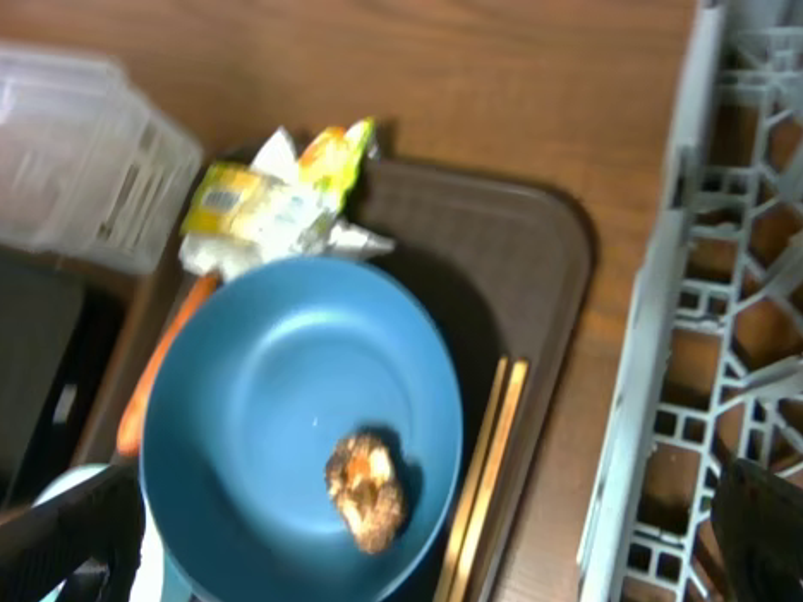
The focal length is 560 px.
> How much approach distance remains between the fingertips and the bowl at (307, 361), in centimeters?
24.7 cm
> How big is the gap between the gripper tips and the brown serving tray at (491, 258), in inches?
10.3 in
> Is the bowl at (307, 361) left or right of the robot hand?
left
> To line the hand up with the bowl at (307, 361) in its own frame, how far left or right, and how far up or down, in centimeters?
left by 8.3 cm, down by 11.5 cm
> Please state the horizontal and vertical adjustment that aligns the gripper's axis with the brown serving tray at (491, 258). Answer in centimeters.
right by 3.6 cm, down by 4.5 cm
